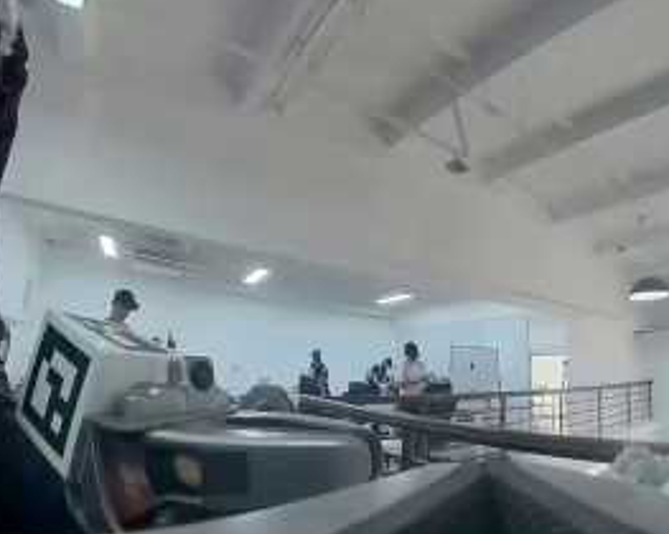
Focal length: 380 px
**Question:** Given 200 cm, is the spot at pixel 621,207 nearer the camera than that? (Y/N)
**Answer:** N

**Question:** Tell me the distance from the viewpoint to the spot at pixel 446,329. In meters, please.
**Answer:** 7.212

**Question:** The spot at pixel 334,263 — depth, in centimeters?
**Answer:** 381.7

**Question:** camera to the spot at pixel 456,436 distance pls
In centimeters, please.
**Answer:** 161.0

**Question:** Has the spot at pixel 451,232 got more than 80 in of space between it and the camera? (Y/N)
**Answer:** Y

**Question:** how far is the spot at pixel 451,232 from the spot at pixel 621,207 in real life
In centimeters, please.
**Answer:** 266.6

